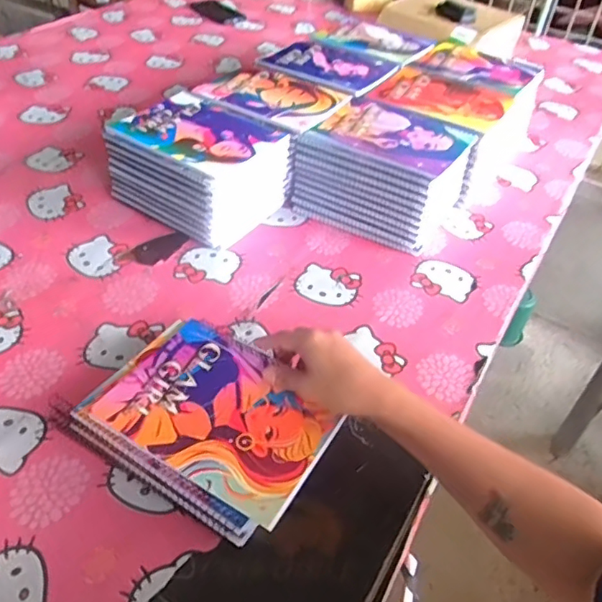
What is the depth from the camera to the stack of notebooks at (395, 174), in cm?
80.0
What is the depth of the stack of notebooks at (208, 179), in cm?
78.6
